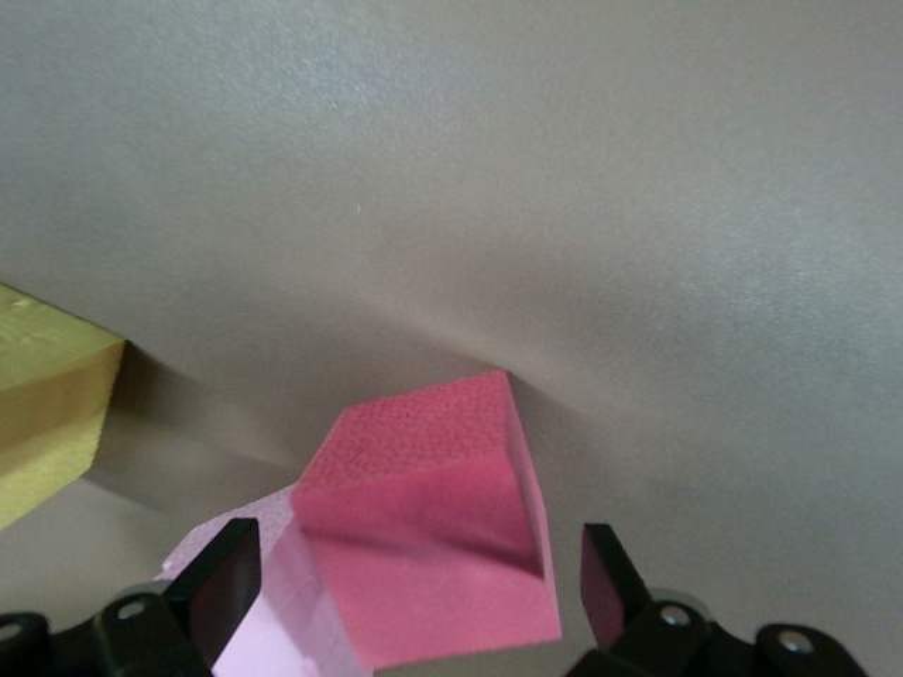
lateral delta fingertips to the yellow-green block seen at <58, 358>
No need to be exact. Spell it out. Twelve centimetres to the left
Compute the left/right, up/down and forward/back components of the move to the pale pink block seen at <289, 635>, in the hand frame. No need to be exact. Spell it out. Four centimetres to the left, two centimetres down, one centimetre back
